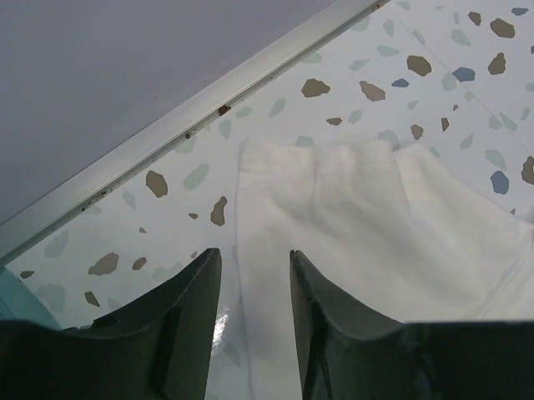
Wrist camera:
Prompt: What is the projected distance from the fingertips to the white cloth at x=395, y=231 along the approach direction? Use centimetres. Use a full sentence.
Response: Looking down the gripper's axis, the fingertips are behind the white cloth at x=395, y=231 by 4 cm.

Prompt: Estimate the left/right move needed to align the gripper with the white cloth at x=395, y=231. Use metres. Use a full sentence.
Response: Laterally, the white cloth at x=395, y=231 lies away from the gripper tips by 0.09 m right.

